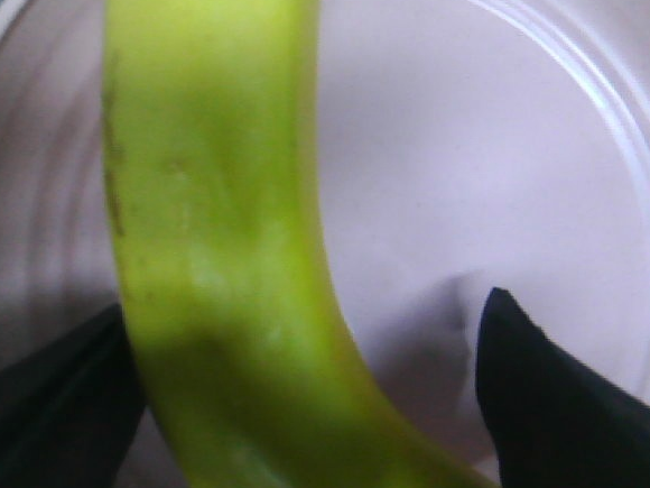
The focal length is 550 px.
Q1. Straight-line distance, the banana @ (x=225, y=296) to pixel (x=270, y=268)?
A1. About 0.8 centimeters, straight-line.

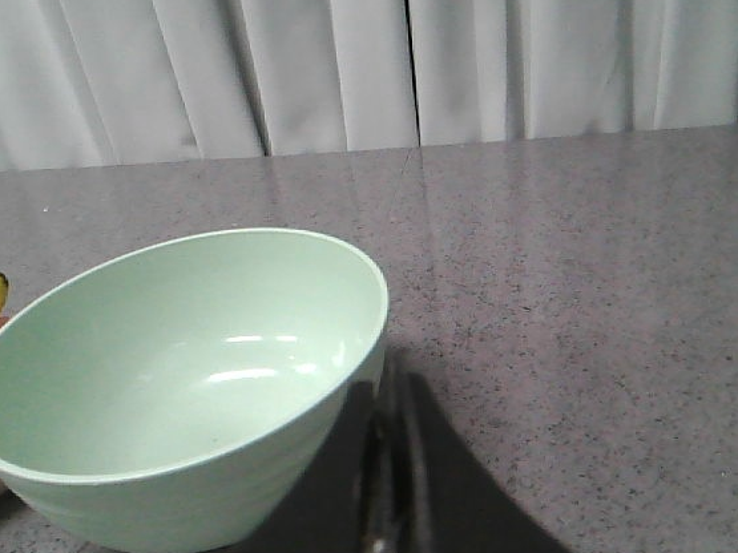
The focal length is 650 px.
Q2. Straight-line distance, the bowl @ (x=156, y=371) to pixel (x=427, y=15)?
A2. About 49.6 centimeters, straight-line.

